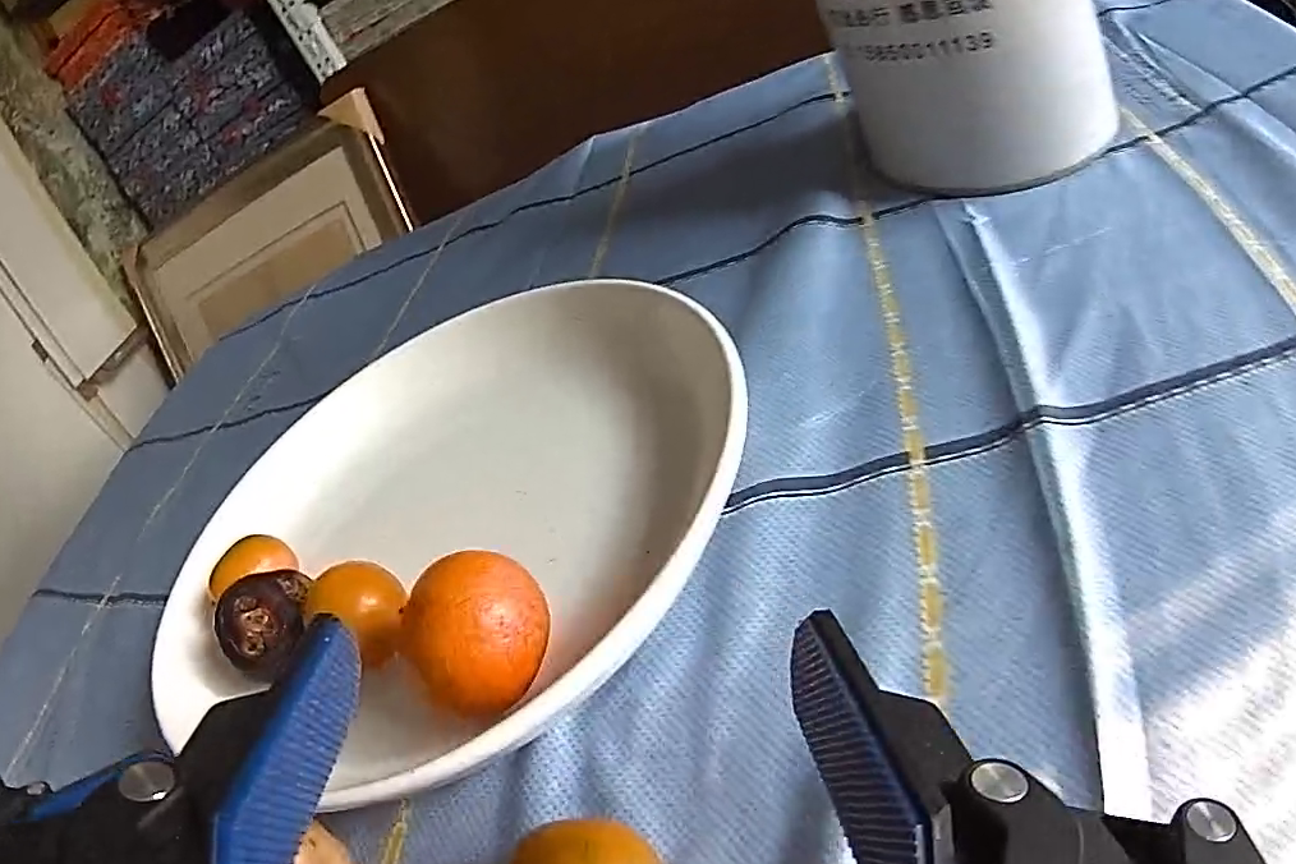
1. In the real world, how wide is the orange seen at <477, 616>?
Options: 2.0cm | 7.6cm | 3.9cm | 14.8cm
3.9cm
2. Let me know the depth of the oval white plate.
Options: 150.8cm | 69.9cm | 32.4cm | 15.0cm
32.4cm
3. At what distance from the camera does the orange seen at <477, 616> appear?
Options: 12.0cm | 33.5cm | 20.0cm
20.0cm
